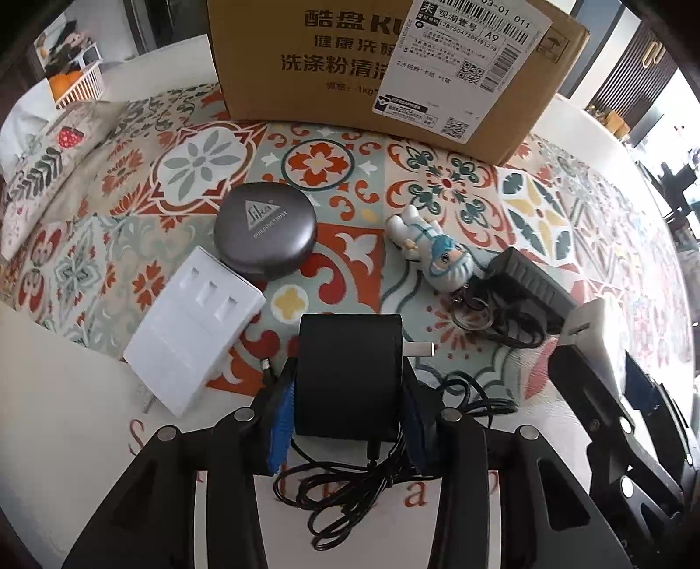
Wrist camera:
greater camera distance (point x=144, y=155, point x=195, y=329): point x=144, y=155
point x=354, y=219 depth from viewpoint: 15.7 cm
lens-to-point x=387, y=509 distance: 10.9 cm
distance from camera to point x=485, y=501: 4.3 cm
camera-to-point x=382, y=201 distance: 16.3 cm
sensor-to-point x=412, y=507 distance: 11.0 cm
